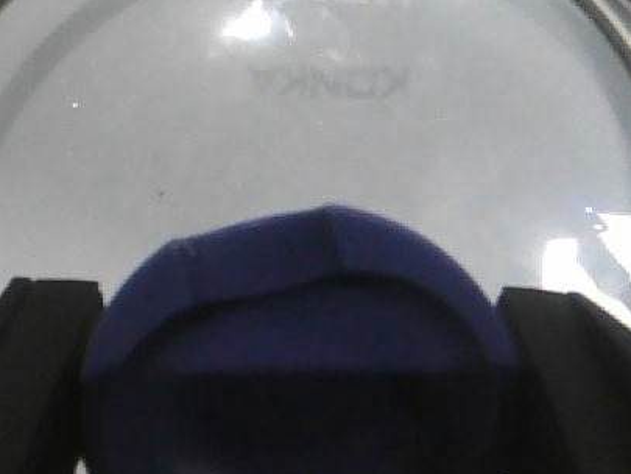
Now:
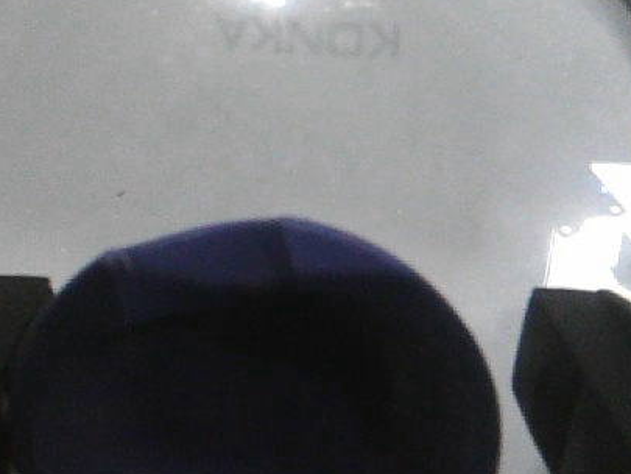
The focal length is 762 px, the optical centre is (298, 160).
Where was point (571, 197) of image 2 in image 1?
[559, 207]
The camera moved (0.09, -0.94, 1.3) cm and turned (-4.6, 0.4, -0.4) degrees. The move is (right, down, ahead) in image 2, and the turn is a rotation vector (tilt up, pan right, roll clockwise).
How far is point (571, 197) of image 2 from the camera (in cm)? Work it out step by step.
In image 1: (559, 207)
Lens distortion: small
Corrected for the turn = (559, 207) rotated by (4.6, -0.4, 0.4) degrees = (552, 148)
Shift in y = 148 - 197 = -49 px
Pixels from centre = 148 - 160 = -12 px
Depth = (focal length * move down - pixels from centre * move ahead) / shift = (762 * (-0.94) - (-12) * 1.3) / (-49) = (-716.28 - (-15.6)) / (-49) = -700.68 / (-49) = 14.3 cm
